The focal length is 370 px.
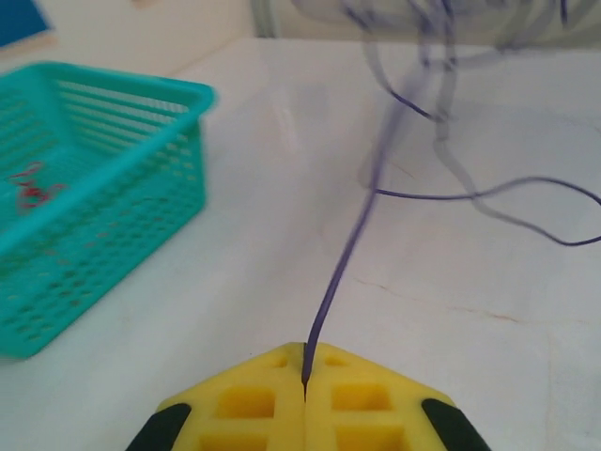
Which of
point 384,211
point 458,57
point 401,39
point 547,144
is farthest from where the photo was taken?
point 401,39

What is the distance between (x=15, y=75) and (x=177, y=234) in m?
0.316

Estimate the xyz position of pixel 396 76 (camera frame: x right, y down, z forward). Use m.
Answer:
(0.128, -0.198, 0.491)

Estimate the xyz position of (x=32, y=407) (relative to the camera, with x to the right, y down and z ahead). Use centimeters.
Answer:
(-17.2, 11.7, 23.5)

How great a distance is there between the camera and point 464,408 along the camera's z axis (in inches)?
7.59

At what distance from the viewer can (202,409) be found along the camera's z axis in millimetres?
63

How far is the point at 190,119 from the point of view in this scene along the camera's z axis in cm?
26.6

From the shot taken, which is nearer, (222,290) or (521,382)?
(521,382)

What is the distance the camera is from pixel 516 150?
1.106 ft

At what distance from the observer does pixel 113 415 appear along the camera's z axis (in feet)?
0.728

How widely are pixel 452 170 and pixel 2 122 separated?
511 mm

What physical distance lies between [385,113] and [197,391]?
0.409 metres

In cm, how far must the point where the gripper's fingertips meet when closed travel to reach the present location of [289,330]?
15.5

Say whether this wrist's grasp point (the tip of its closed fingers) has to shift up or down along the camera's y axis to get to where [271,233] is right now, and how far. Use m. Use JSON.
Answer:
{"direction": "up", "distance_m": 0.028}

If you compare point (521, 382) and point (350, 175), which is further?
point (350, 175)

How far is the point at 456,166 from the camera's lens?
0.335m

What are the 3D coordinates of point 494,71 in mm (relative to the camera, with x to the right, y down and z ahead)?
(240, -190, 455)

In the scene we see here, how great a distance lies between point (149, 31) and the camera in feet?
1.936

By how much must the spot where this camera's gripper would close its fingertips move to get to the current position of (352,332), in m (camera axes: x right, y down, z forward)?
(0.031, 0.034, 0.142)

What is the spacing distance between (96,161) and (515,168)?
456 mm

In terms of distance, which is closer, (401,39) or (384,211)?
(384,211)

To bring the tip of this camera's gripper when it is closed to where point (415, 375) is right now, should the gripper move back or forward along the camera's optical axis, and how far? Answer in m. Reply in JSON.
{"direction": "forward", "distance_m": 0.116}

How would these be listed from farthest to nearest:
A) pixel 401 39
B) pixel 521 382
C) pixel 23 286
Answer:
pixel 401 39
pixel 23 286
pixel 521 382

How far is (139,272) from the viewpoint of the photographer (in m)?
0.306

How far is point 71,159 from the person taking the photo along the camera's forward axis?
1.524ft

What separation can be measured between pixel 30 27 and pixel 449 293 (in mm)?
575
